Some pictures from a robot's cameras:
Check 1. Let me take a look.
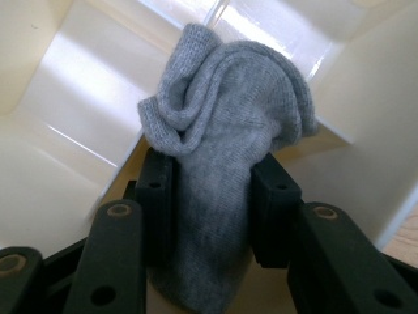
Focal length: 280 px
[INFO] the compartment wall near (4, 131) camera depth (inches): 4.1
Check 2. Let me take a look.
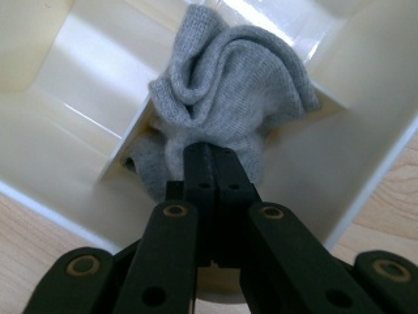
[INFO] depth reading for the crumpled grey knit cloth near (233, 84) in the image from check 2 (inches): 3.5
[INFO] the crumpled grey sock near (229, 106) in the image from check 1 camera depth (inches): 3.3
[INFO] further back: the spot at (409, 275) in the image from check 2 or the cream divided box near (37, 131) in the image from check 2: cream divided box near (37, 131) in the image from check 2
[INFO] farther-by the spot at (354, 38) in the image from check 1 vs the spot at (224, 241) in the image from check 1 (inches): 2.0
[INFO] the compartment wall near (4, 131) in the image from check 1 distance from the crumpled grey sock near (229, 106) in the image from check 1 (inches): 3.5
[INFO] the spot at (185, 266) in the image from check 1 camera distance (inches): 3.1
